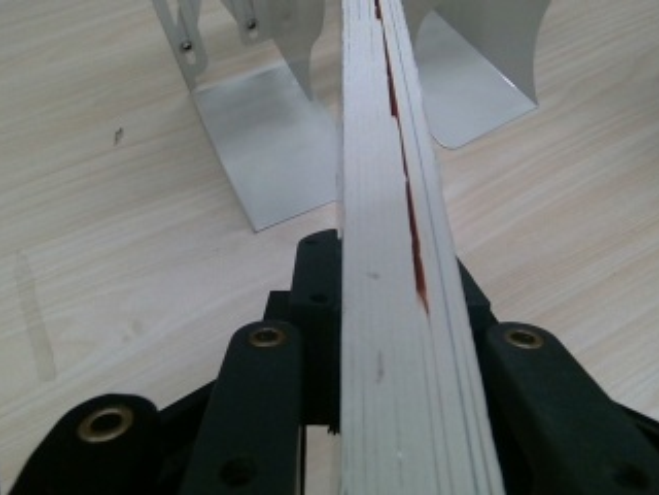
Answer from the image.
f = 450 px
In the real scene, the point at 167,392 and the point at 155,425 are separated by 19 cm, point to point.
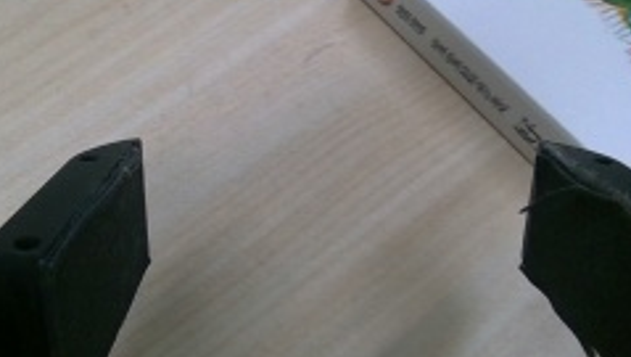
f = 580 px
In the real scene, the point at 434,313 and the point at 605,183 are separated by 5 cm, point to point.
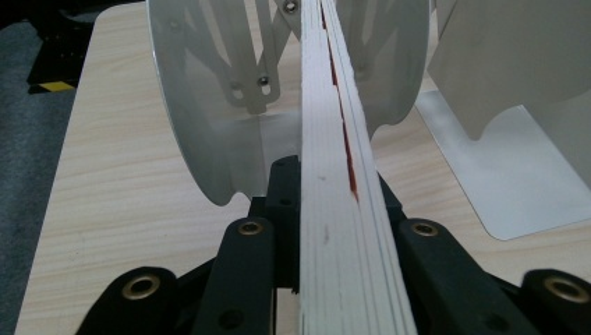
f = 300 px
In the real scene, the point at 273,214 and the point at 424,189 are separated by 17 cm, point to point.
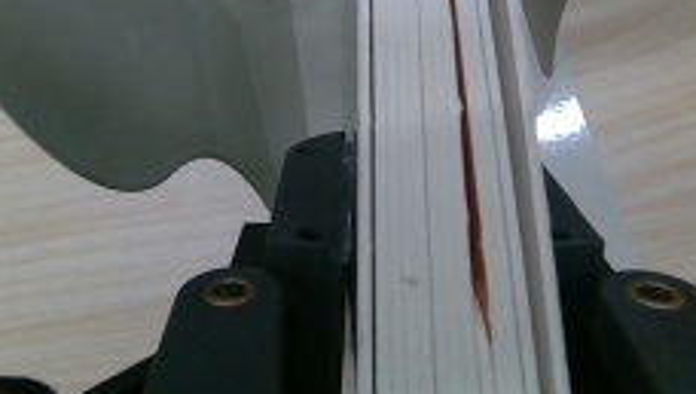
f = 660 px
In the real scene, the point at 590,193 and the point at 19,355 are separated by 17 cm, point to point.
